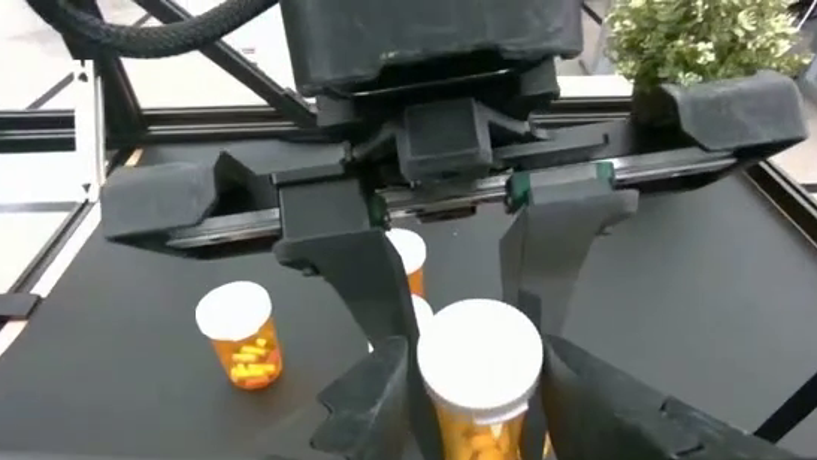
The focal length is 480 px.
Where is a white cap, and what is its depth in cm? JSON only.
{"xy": [480, 341], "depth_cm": 10.0}
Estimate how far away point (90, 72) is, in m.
0.51
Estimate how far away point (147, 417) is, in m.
0.33
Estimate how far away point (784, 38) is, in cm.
43.2
